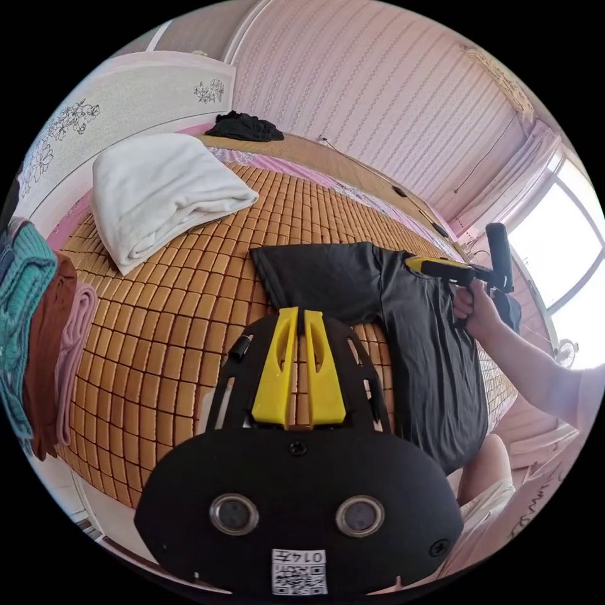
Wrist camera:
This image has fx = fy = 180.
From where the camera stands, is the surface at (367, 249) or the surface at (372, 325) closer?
That's the surface at (372, 325).

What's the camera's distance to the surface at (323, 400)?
It's 6.6 cm away.

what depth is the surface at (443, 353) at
Roughly 38.8 cm.

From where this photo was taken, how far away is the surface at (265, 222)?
Estimated at 37.8 cm.

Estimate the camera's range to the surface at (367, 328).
The surface at (367, 328) sits about 33.4 cm away.

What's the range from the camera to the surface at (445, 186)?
Looks like 135.2 cm.

